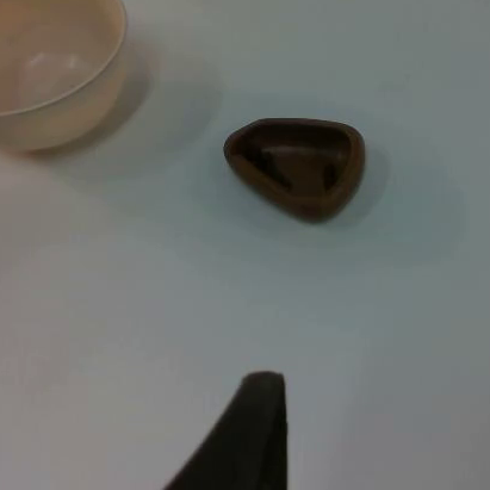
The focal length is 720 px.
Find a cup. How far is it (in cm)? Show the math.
Location: (297, 165)
Endpoints: (229, 166), (363, 172)
Size in pixels = √((363 − 229)² + (172 − 166)²) = 134 px
Actual size ≈ 8.7 cm
Depth = focal length × actual size ÷ size in pixels = 720 × 8.7 ÷ 134 = 46.7 cm
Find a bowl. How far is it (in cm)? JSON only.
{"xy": [30, 55], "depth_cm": 55.0}
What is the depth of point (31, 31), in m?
0.547
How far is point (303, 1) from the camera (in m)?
0.597
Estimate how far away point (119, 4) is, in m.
0.496
